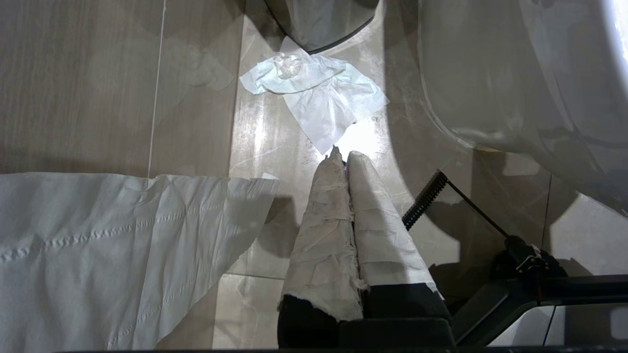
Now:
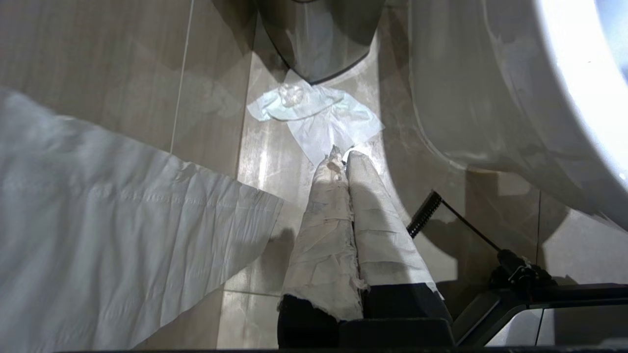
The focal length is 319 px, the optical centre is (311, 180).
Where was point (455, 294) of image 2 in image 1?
[456, 277]
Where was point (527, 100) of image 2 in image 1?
[568, 87]
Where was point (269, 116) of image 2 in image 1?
[263, 89]
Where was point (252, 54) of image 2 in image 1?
[244, 17]
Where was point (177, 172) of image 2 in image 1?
[139, 194]
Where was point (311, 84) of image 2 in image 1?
[309, 53]
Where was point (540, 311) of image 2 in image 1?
[552, 308]
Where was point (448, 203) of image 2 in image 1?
[454, 184]
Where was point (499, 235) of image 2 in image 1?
[505, 217]
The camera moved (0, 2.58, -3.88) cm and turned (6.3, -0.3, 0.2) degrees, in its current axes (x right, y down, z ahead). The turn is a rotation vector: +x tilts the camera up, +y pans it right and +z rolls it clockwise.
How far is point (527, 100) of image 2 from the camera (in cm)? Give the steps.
In image 1: (568, 87)
Lens distortion: too large to triangulate
Estimated depth ≈ 25.7 cm
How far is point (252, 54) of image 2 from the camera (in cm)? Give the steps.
In image 1: (244, 17)
Lens distortion: small
With the camera's turn undone = (244, 17) rotated by (-6.3, 0.3, -0.2) degrees = (248, 59)
Parallax in y = 59 − 54 = 5 px, too small to triangulate
Estimated depth ≈ 66.4 cm
